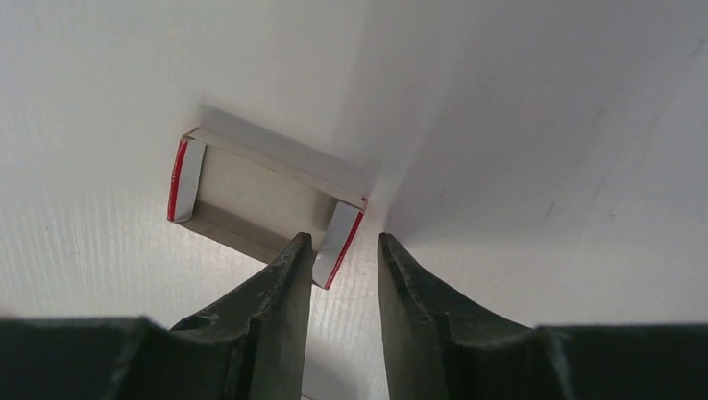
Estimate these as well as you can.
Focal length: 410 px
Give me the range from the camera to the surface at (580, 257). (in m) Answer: approximately 0.141 m
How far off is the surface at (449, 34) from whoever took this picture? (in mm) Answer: approximately 119 mm
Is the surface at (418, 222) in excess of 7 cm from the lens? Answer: yes
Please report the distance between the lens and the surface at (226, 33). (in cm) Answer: approximately 13.2 cm
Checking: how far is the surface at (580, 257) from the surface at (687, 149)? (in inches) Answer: approximately 1.8 in
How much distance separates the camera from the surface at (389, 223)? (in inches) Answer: approximately 5.9 in
